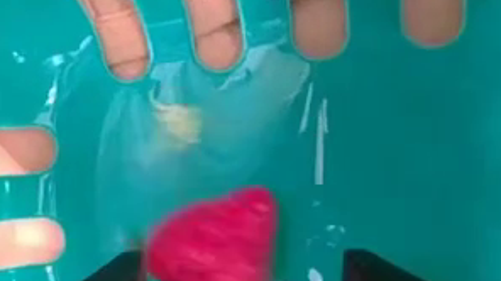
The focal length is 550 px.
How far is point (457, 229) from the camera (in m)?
0.129
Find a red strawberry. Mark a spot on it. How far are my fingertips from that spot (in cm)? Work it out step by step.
Where the fingertips would meet: at (251, 273), depth ≈ 10.9 cm
Red strawberry: at (209, 256), depth ≈ 13.4 cm
Forward = object depth - fingertip depth = 13.4 - 10.9 = 2.5 cm
Right of the fingertips ≈ -0.8 cm
Down from the fingertips ≈ 0.0 cm
Straight-line distance = √(forward² + right² + down²) = √(2.5² + (-0.8)² + 0.0²) = 2.6 cm
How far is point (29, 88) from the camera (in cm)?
14.7
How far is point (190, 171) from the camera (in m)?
0.146
